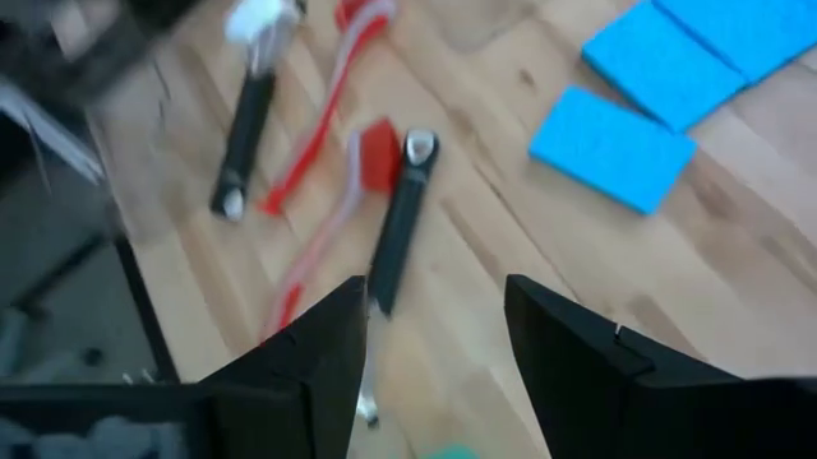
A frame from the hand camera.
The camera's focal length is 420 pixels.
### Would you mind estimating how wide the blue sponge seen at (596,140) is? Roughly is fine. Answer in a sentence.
To grasp the blue sponge seen at (596,140), the gripper must open about 7 centimeters.

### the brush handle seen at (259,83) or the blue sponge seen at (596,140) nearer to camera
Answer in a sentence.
Of the brush handle seen at (259,83) and the blue sponge seen at (596,140), nearest the camera position is the blue sponge.

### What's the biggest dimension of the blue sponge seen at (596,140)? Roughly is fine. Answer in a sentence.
The span of the blue sponge seen at (596,140) along its longest direction is 10 centimeters.

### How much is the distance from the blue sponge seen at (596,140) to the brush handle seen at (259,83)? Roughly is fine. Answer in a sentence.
The segment joining the blue sponge seen at (596,140) and the brush handle seen at (259,83) has a length of 33 centimeters.

